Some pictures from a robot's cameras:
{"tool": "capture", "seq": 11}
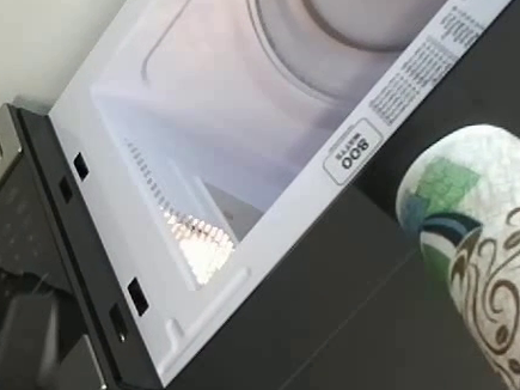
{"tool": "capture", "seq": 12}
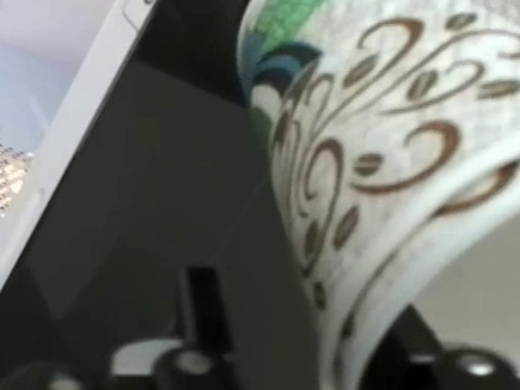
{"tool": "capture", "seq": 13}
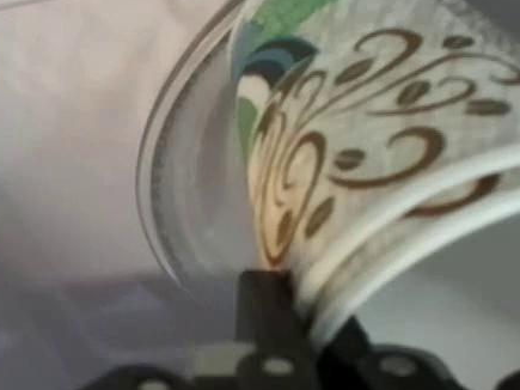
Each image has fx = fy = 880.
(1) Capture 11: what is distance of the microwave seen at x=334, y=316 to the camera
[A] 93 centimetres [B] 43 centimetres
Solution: B
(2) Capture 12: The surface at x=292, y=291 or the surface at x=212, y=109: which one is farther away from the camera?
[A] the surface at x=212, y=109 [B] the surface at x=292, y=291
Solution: B
